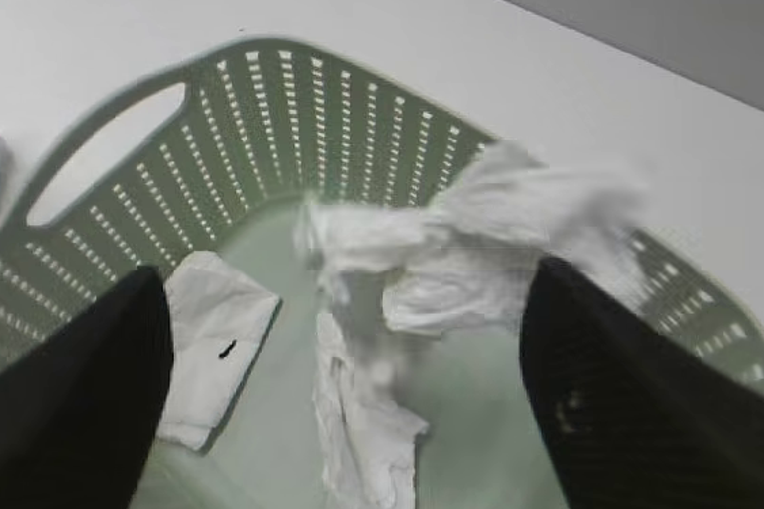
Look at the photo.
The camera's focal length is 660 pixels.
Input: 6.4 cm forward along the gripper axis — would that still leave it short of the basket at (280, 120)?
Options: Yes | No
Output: Yes
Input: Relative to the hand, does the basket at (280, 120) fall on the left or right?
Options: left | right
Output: left
